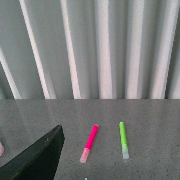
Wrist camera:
**What is the up/down distance the TCP must travel in the tool frame to align with the green pen seen at x=123, y=139? Roughly is fine. Reply in plain English.**
Looks like 265 mm down.

**What is the up/down distance the TCP must travel in the tool frame to align with the pink pen seen at x=89, y=142? Roughly is fine. Reply in plain English.**
Looks like 263 mm down.

**do i go right to grab the pink pen seen at x=89, y=142? Yes or no?**
No.

**What is the distance between the camera and the green pen seen at x=123, y=139? Roughly is fine. Reply in plain English.**
Somewhere near 448 mm.

